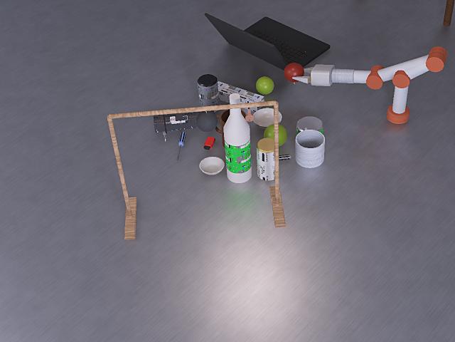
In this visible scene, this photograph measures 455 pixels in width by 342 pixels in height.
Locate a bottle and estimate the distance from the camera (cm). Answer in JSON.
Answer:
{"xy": [237, 144], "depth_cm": 214.7}

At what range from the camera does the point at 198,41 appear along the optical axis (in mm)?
2820

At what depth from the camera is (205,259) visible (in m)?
2.043

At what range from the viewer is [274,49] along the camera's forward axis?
2479mm

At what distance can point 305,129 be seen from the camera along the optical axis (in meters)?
2.313

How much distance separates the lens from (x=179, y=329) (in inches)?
74.09

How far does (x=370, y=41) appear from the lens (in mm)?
2756

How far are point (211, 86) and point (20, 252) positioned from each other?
2.625 ft

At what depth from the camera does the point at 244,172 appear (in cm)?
222.9

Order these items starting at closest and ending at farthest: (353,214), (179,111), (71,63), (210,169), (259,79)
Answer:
(179,111), (353,214), (210,169), (259,79), (71,63)

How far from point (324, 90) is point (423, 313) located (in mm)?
950

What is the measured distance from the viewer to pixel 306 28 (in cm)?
284.2

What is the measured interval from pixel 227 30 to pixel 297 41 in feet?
0.959

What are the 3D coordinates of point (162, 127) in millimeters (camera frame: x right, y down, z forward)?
(-213, -143, 2433)

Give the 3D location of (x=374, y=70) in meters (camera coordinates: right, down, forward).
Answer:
(0.468, -0.319, 2.370)

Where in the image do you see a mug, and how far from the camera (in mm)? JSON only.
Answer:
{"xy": [310, 148], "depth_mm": 2230}

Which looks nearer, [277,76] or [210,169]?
[210,169]

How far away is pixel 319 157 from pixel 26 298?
944 mm
